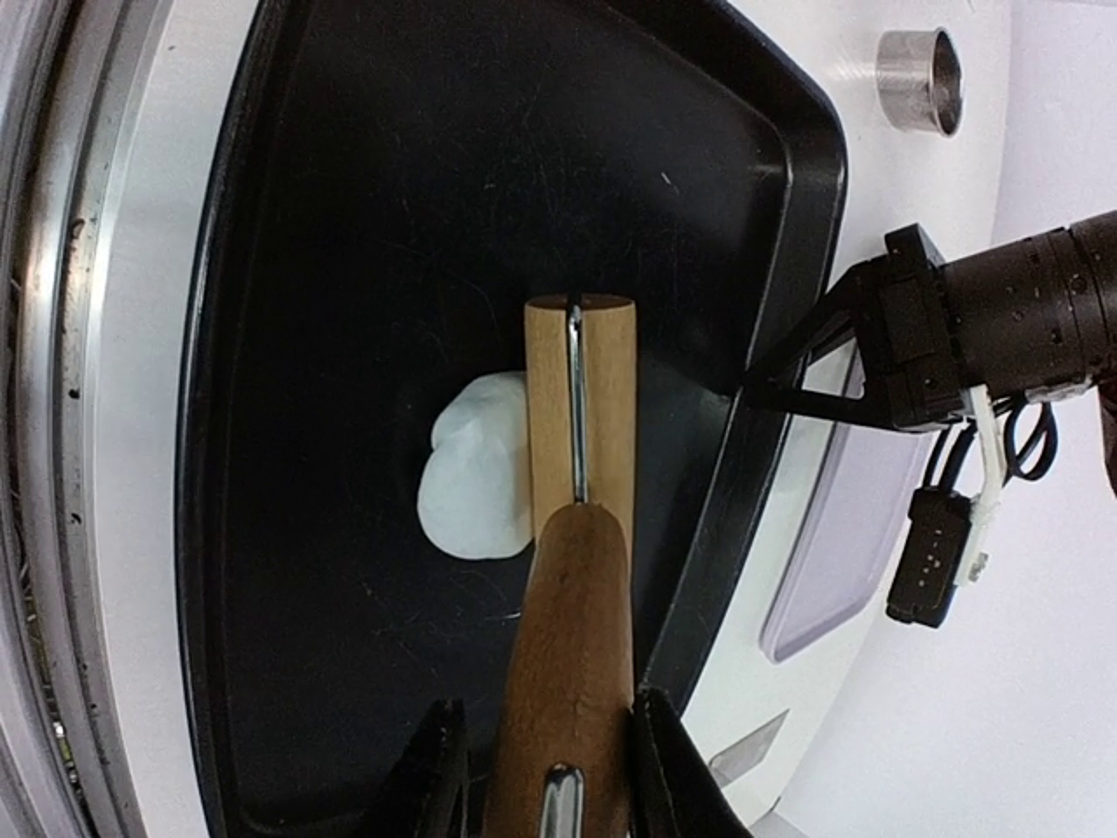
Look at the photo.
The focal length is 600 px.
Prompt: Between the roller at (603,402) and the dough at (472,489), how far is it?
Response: about 0.05 meters

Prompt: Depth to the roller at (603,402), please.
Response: about 0.16 meters

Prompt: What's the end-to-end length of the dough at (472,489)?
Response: about 0.05 meters

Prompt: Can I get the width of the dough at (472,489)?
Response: about 0.03 meters

